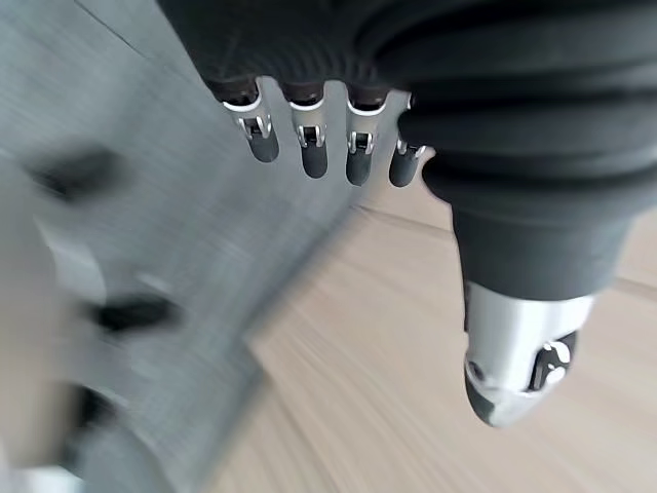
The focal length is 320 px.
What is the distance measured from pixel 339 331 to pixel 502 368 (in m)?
0.652

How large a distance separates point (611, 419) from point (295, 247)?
0.592m

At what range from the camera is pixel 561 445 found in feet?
1.244

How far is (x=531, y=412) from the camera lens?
1.352 ft

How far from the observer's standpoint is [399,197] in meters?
0.642

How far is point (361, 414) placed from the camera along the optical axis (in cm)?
57.2

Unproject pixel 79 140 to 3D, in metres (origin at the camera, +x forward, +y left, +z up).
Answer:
(0.499, 0.393, 0.192)

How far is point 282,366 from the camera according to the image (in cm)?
79.0

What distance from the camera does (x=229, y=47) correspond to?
0.230ft

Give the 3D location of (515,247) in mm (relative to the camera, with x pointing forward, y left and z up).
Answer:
(56, -32, 3)

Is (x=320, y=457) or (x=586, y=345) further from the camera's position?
(x=320, y=457)

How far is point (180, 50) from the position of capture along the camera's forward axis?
533 mm

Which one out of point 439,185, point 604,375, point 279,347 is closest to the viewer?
point 439,185

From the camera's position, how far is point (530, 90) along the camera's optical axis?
0.148 ft

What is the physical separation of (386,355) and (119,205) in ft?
1.750

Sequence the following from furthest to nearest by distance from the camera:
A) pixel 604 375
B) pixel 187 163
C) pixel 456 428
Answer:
1. pixel 187 163
2. pixel 456 428
3. pixel 604 375

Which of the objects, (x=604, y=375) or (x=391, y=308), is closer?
(x=604, y=375)

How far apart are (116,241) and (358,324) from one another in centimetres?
47.4

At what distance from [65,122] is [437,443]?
727 mm

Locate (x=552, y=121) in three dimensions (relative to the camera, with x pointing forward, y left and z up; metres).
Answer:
(0.044, -0.030, 0.020)

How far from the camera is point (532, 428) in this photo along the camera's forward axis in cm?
40.6

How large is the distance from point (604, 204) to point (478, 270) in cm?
2.3
